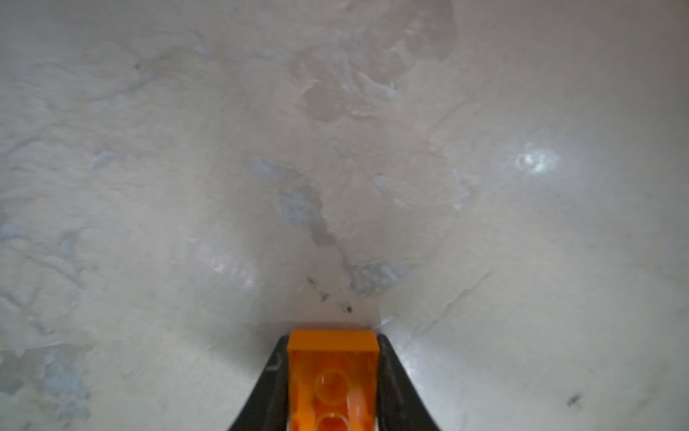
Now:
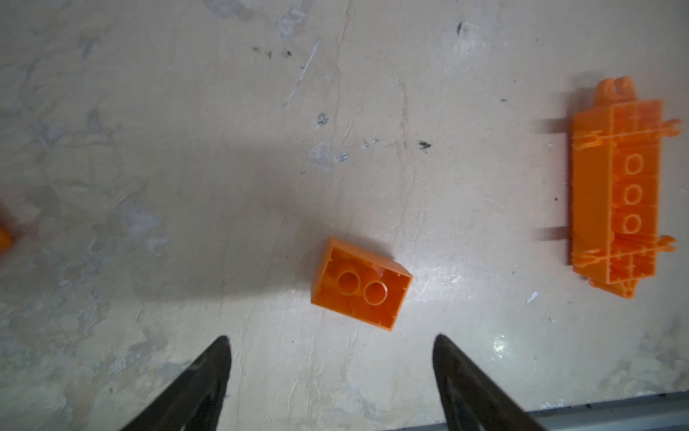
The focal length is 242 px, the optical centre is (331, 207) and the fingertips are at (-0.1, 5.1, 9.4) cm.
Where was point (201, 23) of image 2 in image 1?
[260, 213]
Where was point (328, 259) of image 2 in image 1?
out of view
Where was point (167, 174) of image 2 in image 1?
[124, 350]
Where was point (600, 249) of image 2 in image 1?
out of view
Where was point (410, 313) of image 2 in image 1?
out of view
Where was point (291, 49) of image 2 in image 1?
[355, 306]
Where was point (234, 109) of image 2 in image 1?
[244, 331]
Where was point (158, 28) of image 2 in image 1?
[203, 188]
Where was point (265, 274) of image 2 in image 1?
out of view
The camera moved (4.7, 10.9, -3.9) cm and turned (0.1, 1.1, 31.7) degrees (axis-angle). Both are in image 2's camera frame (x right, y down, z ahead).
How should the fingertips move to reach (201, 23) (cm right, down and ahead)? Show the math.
Same point in image 1: (260, 213)
Lens distortion: small
With the camera's turn undone = (260, 213) rotated by (-0.1, -1.1, -31.7) degrees = (269, 251)
Disparity in y = 251 - 23 = 228 px
Pixels from centre = 251 - 207 = 44 px
Depth = (focal length * move down - pixels from centre * move ahead) / disparity = (242 * 10.9 - 44 * (-3.9)) / 228 = (2637.8 - (-171.6)) / 228 = 2809.4 / 228 = 12.3 cm
Right of the camera ≈ -6.6 cm
Down from the camera ≈ -8.8 cm
Offset = (right, down, depth) - fingertips = (-6.6, -8.8, 12.3) - (-0.1, 5.1, 9.4) = (-6.5, -13.9, 2.9) cm
Between the fingers? no
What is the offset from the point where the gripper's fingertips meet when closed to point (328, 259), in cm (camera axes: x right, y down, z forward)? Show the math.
Same point in image 1: out of view, so can't triangulate
Depth by eye ≈ 12.6 cm
Right of the camera ≈ -0.1 cm
Down from the camera ≈ 2.5 cm
Offset = (right, down, depth) - fingertips = (-0.1, 2.5, 12.6) - (-0.1, 5.1, 9.4) = (0.0, -2.6, 3.2) cm
Between the fingers? no
